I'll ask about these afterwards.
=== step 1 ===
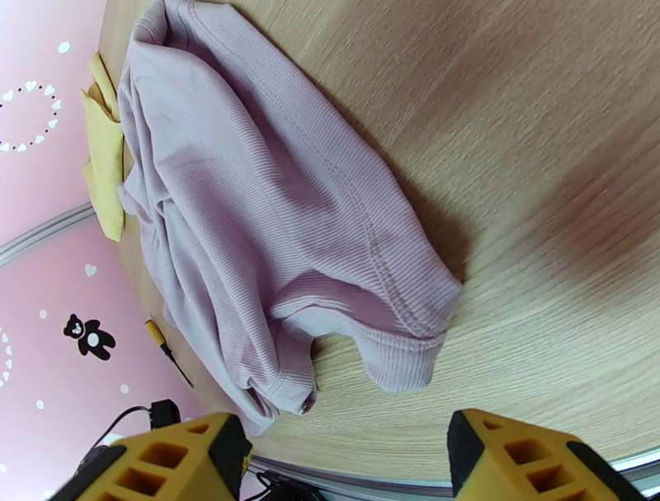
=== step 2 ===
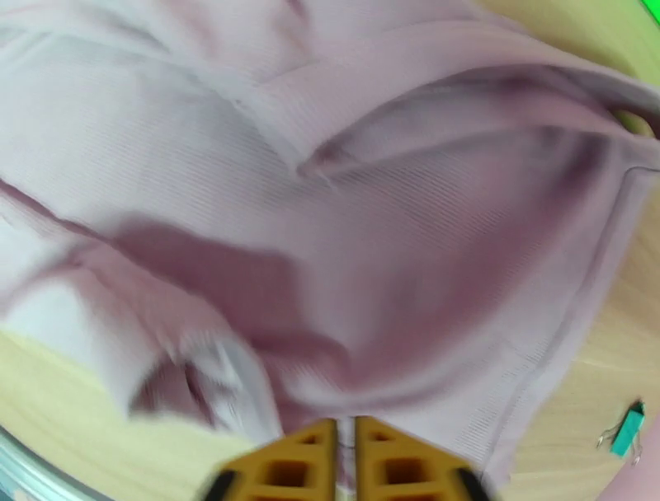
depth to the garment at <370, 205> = 12.4 centimetres
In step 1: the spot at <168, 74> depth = 17.7 centimetres
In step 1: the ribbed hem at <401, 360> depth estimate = 13.5 centimetres
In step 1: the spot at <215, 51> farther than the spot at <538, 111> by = 7.6 centimetres
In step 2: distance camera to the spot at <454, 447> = 16.1 centimetres
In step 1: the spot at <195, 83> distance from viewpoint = 16.8 centimetres
